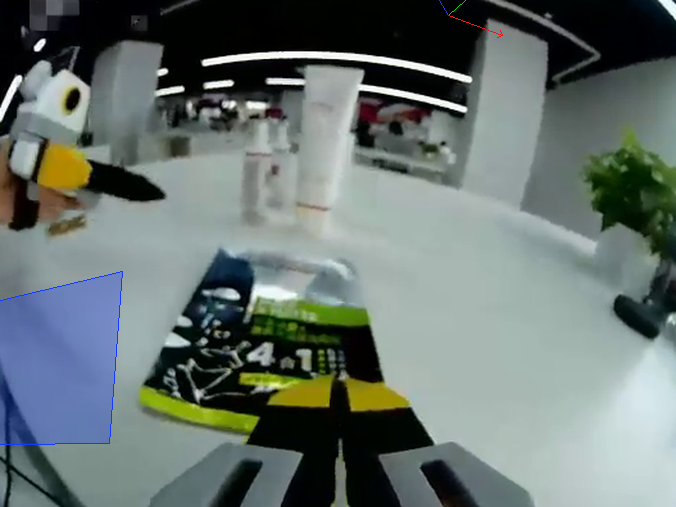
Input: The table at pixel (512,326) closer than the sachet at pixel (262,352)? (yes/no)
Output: no
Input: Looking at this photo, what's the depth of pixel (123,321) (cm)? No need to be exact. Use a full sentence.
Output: The range from the camera to pixel (123,321) is 13 cm.
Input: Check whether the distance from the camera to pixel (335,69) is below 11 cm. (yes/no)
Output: no
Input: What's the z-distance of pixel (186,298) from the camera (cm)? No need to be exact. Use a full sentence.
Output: The image puts pixel (186,298) at a depth of 17 cm.
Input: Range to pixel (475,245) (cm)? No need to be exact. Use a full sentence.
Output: The range from the camera to pixel (475,245) is 38 cm.
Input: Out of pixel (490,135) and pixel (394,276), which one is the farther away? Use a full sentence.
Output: Measured from the camera, the farther of pixel (490,135) and pixel (394,276) is pixel (490,135).
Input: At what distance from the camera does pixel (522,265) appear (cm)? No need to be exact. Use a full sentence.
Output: Relative to the camera, pixel (522,265) sits at a depth of 34 cm.
